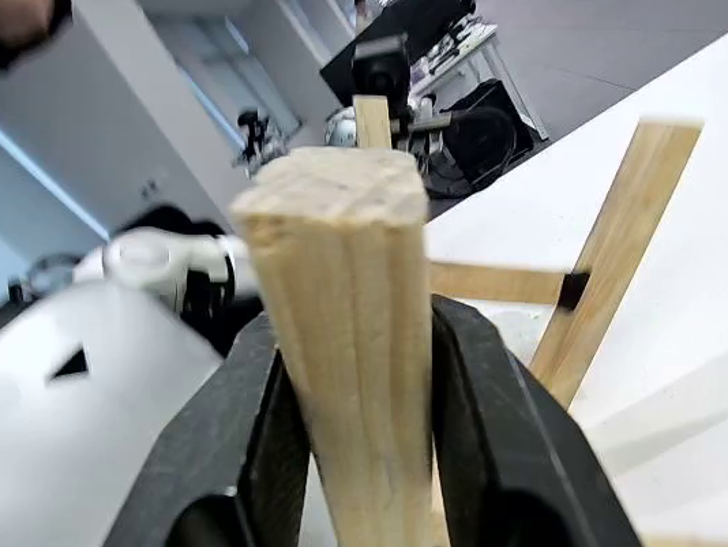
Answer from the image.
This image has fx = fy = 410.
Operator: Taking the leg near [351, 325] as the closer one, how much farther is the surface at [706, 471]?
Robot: 177 mm.
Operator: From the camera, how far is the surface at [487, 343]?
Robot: 70 mm.
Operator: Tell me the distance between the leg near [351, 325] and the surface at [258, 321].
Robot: 24 mm.
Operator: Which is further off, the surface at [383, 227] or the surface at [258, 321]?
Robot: The surface at [258, 321].
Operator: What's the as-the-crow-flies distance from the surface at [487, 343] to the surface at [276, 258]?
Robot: 38 mm.
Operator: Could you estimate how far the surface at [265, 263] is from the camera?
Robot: 61 mm.
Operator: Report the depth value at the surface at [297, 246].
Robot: 61 mm.
